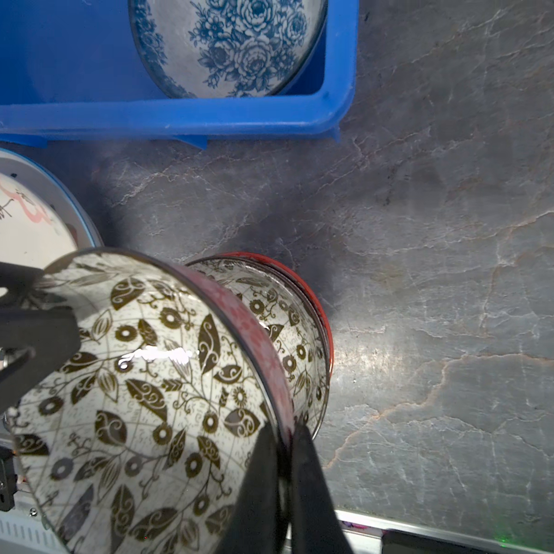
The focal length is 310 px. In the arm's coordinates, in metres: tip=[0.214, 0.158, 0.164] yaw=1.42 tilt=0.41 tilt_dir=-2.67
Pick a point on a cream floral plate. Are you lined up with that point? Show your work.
Cream floral plate: at (135, 430)
Where the gripper would land: (326, 307)
Error right in the image ≈ -0.079 m
Error up in the image ≈ -0.030 m
Image right, in the arm's axes = (cos(yaw), sin(yaw)) = (cos(1.42), sin(1.42)) = (0.150, 0.989)
Image up, in the arm's axes = (-sin(yaw), cos(yaw)) = (-0.989, 0.150)
Move = error right × image right + error up × image up = -0.079 × (0.150, 0.989) + (-0.030) × (-0.989, 0.150) = (0.018, -0.083) m
New position = tip + move = (0.214, 0.158) + (0.018, -0.083) = (0.232, 0.075) m
Length of the move = √(0.018² + (-0.083)²) = 0.085 m
Lined up (within 0.02 m)? 0.085 ≥ 0.02, so no
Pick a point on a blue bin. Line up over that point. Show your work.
Blue bin: at (25, 72)
Where the gripper would land: (326, 307)
Error right in the image ≈ -0.263 m
Error up in the image ≈ 0.184 m
Image right, in the arm's axes = (cos(yaw), sin(yaw)) = (cos(1.42), sin(1.42)) = (0.150, 0.989)
Image up, in the arm's axes = (-sin(yaw), cos(yaw)) = (-0.989, 0.150)
Move = error right × image right + error up × image up = -0.263 × (0.150, 0.989) + 0.184 × (-0.989, 0.150) = (-0.221, -0.233) m
New position = tip + move = (0.214, 0.158) + (-0.221, -0.233) = (-0.007, -0.075) m
Length of the move = √((-0.221)² + (-0.233)²) = 0.321 m
Lined up to begin with (within 0.02 m)? 0.321 ≥ 0.02, so no
